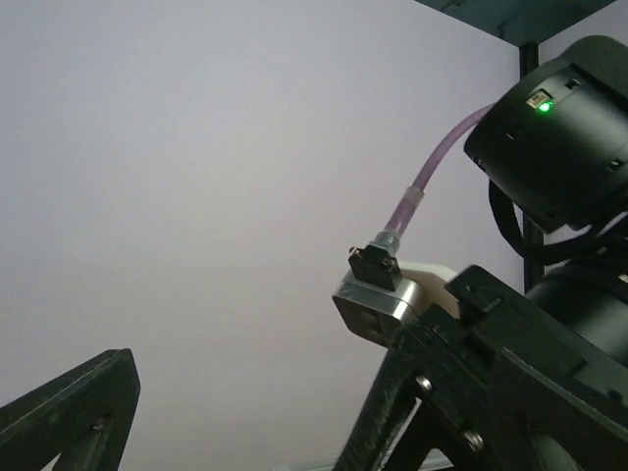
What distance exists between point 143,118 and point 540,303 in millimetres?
523

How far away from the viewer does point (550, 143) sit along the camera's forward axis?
0.16m

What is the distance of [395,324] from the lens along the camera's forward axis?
0.18 metres

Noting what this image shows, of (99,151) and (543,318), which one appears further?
(99,151)

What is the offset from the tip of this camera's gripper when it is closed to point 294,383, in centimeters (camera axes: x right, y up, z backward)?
(-2.4, -18.9, -49.3)

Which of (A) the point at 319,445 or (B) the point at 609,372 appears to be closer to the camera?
(B) the point at 609,372

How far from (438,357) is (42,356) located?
0.50 meters

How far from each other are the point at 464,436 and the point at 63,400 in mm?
102

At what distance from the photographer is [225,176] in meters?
0.56

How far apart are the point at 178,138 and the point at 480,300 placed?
1.647 feet

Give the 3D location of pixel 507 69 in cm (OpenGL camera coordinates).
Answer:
(44.6, 38.0, -85.7)

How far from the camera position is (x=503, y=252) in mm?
806

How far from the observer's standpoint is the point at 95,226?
486mm

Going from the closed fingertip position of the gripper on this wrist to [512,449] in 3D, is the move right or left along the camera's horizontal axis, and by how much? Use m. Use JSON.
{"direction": "right", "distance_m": 0.044}

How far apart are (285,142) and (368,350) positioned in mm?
370

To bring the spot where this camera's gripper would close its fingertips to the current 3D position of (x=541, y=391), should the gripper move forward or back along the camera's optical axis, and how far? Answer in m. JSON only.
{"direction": "back", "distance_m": 0.022}

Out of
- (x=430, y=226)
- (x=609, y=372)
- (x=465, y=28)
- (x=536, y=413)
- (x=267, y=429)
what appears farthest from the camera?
(x=465, y=28)

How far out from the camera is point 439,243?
0.73m

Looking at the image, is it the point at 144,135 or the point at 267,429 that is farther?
the point at 267,429

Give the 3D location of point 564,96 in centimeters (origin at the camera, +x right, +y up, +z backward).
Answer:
(10.7, 5.9, -16.0)

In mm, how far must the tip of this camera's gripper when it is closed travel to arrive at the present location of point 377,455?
52

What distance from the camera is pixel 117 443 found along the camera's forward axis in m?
0.09

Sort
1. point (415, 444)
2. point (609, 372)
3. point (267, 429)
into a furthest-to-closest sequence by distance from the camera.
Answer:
point (267, 429) → point (415, 444) → point (609, 372)

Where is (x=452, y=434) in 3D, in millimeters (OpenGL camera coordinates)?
(43, -60, -116)

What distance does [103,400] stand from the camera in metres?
0.08

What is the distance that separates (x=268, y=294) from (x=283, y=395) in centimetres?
15.5

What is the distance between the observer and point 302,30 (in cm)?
63.5
